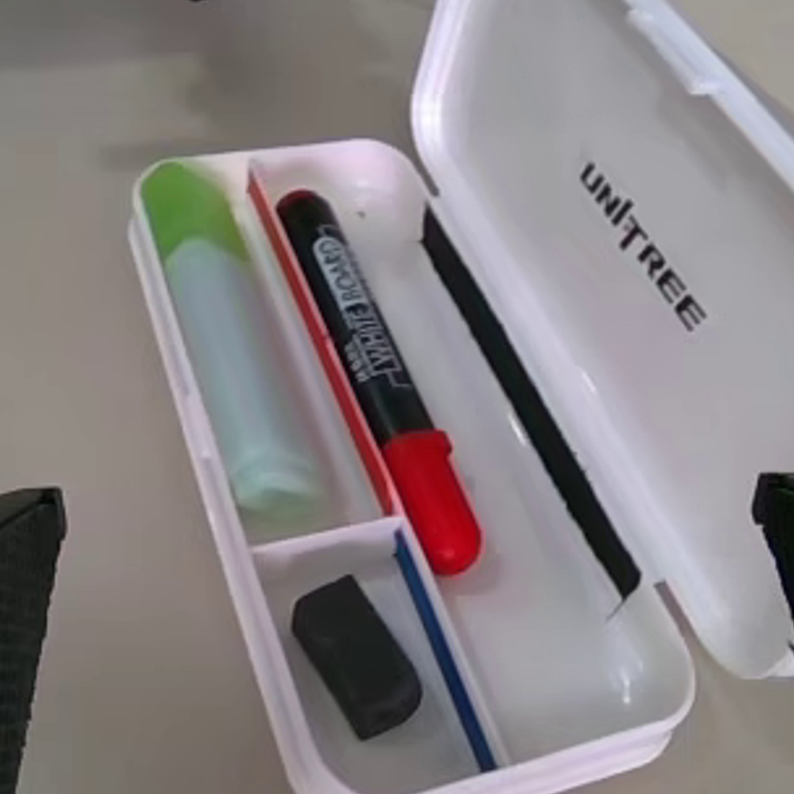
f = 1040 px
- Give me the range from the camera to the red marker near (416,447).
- 258 millimeters
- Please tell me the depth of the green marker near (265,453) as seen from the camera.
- 263 millimeters
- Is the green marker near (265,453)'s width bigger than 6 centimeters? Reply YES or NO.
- NO
